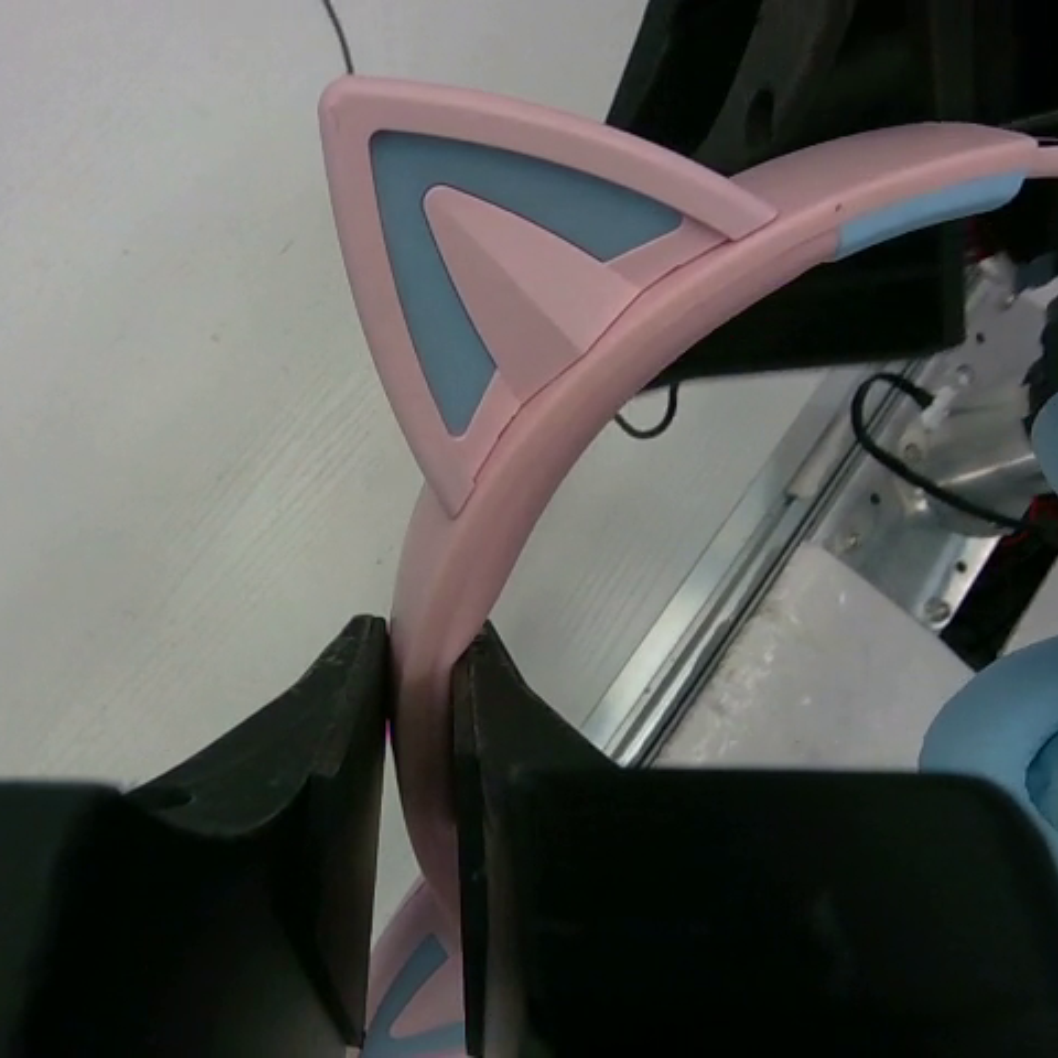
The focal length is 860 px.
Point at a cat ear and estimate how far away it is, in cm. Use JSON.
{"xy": [503, 225], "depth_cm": 9.3}
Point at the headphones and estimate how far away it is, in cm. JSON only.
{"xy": [538, 254], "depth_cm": 9.4}
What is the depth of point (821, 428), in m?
0.479
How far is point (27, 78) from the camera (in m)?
0.442
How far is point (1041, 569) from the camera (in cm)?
48.1
